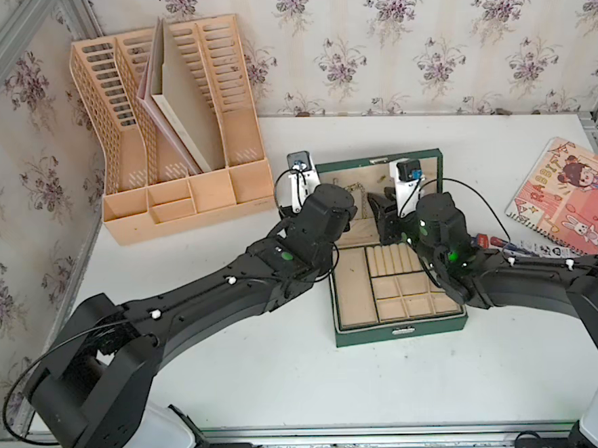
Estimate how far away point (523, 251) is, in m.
0.975
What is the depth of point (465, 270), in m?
0.701
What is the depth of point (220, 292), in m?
0.532
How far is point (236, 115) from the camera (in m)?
1.213
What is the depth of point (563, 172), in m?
1.116
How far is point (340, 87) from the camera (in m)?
1.214
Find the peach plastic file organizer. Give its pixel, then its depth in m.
(166, 115), 0.877 m
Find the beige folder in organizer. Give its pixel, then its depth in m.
(176, 88), 1.014 m
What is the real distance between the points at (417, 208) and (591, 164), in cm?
62.0
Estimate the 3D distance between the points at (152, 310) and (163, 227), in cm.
54.1
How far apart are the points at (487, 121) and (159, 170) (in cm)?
80.1
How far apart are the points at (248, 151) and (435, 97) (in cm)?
47.9
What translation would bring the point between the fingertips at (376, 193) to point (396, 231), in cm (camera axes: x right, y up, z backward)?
2.9, -5.6, 8.8
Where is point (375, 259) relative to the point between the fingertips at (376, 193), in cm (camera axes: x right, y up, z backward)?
0.0, -12.3, -1.7
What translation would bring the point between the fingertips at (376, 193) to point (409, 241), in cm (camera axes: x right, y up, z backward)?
4.7, -6.8, 11.6
